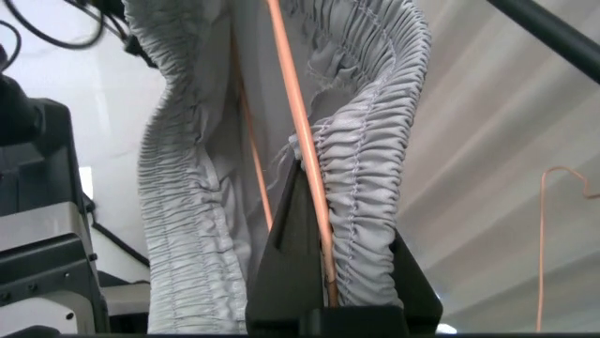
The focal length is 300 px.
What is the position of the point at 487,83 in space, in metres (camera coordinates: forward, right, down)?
(1.003, 0.631, -0.279)

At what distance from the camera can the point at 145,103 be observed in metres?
1.508

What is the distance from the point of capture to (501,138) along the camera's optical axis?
3.262 feet

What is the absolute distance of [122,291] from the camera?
79.7cm

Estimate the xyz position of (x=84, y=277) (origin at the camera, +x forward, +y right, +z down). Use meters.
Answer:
(0.391, -0.279, 0.144)

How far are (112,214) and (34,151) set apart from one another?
79.2 centimetres

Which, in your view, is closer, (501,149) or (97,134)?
(501,149)

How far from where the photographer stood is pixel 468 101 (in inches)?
42.13

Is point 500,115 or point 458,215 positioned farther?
point 458,215

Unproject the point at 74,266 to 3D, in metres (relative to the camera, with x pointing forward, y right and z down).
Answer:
(0.392, -0.294, 0.130)

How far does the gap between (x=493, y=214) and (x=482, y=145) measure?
24.8 cm

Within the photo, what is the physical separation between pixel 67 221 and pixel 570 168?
3.831 ft

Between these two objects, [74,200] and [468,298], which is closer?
[74,200]

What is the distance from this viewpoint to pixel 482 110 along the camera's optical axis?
103.4cm

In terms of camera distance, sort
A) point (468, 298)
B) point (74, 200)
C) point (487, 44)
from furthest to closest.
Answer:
point (468, 298) > point (487, 44) > point (74, 200)

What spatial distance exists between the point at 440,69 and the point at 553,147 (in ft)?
1.511

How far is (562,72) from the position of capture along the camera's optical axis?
2.717ft

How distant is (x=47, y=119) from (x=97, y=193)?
81.2 centimetres

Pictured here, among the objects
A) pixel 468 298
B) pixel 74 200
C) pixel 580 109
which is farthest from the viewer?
pixel 468 298

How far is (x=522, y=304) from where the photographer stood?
39.77 inches

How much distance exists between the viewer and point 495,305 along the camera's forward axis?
1.089 m

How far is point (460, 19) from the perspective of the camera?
103.2 cm

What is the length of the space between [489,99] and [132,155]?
1.402 metres
